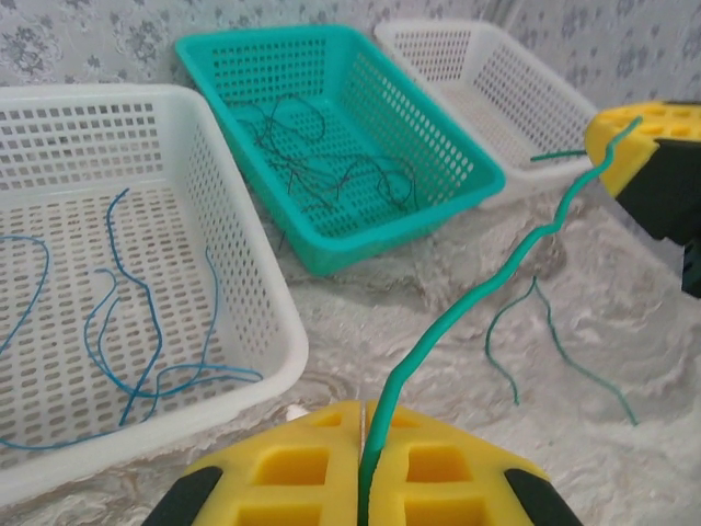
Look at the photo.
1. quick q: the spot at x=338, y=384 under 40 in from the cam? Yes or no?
Yes.
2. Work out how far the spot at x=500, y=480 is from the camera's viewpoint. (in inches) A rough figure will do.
Approximately 2 in.
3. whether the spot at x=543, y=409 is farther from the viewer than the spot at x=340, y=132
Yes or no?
No.
